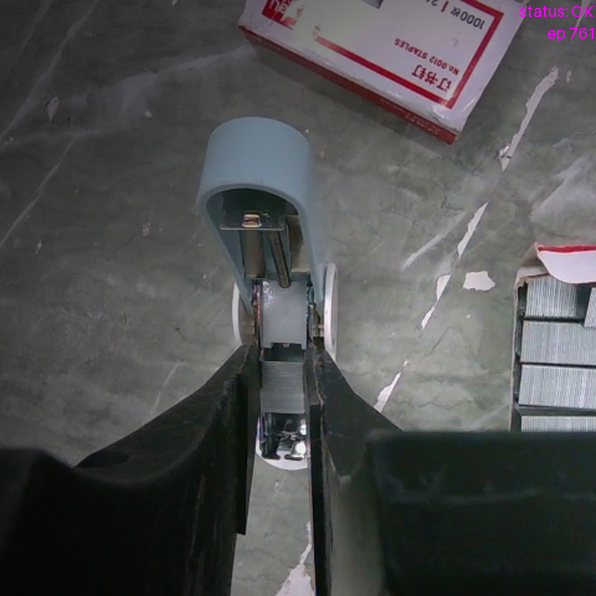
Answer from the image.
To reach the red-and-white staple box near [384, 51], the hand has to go right.
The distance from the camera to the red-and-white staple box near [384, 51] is 14 cm.
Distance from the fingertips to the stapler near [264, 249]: 4 cm.
